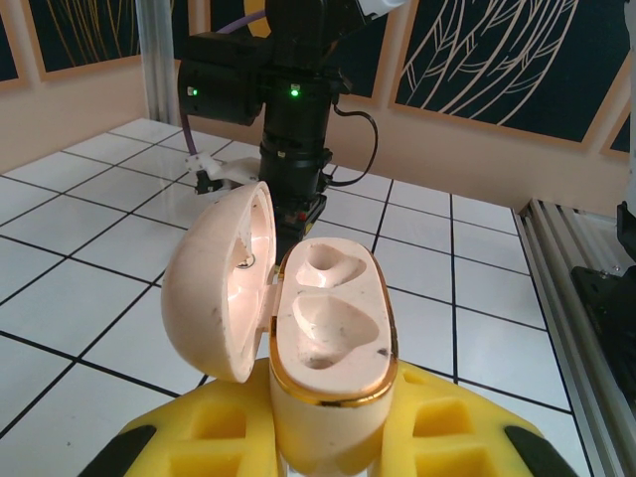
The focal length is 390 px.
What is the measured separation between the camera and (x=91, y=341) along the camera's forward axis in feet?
1.067

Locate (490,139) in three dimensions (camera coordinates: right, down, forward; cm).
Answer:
(29.8, -17.3, 66.8)

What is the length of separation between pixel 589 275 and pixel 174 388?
0.503 metres

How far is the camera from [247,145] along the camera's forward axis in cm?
71.7

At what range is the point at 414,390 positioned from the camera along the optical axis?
0.073m

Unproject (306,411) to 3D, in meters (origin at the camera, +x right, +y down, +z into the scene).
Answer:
(-0.001, 0.026, 0.060)

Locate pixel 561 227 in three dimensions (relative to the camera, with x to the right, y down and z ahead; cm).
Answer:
(39.0, -2.2, 61.9)

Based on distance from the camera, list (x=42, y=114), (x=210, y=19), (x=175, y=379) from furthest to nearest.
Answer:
(x=210, y=19) > (x=42, y=114) > (x=175, y=379)

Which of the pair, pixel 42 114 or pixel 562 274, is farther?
pixel 42 114

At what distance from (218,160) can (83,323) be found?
371 millimetres

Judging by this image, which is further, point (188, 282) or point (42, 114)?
point (42, 114)

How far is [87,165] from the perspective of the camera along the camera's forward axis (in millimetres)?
572

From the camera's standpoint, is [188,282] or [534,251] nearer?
[188,282]

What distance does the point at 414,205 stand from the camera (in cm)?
61.0

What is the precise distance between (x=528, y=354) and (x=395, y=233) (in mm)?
220

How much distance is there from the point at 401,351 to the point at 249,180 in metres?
0.214

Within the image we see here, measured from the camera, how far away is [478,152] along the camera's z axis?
0.684m

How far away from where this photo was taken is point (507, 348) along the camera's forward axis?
0.386m

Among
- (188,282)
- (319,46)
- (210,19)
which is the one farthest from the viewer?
(210,19)

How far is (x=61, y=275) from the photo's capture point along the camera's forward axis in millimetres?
383

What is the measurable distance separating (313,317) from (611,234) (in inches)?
28.33

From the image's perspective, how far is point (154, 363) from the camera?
31.7 cm

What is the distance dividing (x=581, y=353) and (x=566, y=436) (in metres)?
0.115
